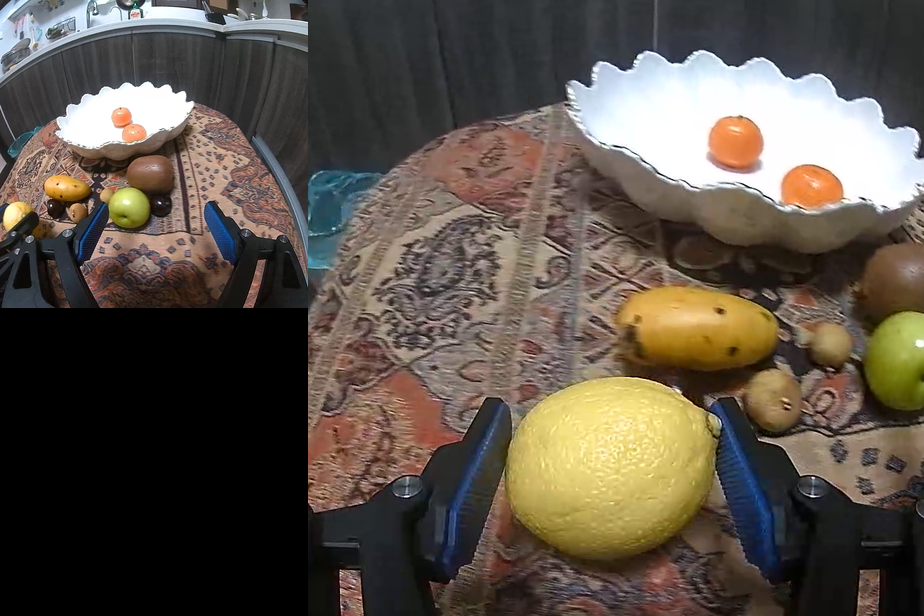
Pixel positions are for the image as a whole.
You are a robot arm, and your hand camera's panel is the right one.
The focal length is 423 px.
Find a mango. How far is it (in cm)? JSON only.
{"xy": [696, 328], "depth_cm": 16.5}
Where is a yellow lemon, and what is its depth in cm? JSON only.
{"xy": [609, 465], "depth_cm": 9.1}
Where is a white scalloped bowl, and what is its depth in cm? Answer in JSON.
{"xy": [750, 226], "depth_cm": 20.5}
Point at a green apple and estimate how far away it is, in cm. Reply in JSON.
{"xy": [905, 360], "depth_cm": 15.0}
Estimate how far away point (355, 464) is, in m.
0.15
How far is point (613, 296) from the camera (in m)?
0.23
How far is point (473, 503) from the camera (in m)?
0.07
